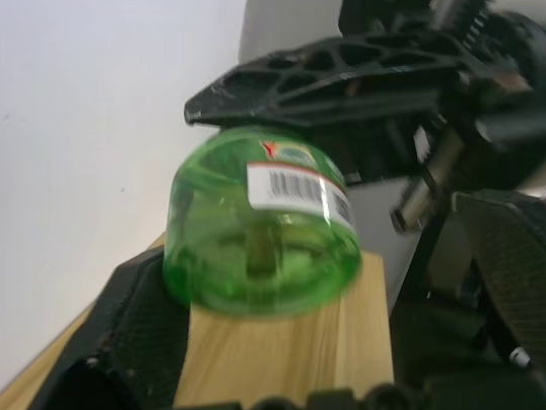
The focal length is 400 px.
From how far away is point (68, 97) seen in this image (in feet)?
1.029

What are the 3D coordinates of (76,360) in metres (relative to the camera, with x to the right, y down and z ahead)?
(-0.030, 0.024, 0.062)

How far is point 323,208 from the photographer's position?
0.263 ft

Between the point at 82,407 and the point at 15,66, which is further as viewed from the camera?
the point at 15,66

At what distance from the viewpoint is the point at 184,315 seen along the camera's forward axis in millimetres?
90

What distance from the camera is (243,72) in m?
0.102

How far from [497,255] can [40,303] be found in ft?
1.220

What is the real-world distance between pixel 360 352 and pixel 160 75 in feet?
1.182

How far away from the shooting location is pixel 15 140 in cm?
27.4

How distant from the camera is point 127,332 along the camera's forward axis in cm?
6.8

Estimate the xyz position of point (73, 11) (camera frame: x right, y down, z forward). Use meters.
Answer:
(-0.144, -0.140, 0.293)

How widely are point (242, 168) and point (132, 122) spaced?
36.9 cm

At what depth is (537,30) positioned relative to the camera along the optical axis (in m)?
0.106

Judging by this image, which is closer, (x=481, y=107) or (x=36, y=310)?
(x=481, y=107)

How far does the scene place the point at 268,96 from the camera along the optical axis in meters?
0.092

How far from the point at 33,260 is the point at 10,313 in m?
0.043

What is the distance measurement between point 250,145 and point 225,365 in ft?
0.965

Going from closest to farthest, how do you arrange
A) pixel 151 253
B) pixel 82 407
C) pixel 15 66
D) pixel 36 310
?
pixel 82 407 → pixel 151 253 → pixel 15 66 → pixel 36 310

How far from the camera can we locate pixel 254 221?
7.7cm

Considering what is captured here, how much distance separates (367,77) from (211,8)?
0.495 metres

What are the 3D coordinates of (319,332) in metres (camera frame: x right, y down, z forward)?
(0.047, 0.129, 0.401)

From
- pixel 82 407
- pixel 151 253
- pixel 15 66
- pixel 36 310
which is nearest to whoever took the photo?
pixel 82 407

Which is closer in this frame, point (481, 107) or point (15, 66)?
point (481, 107)
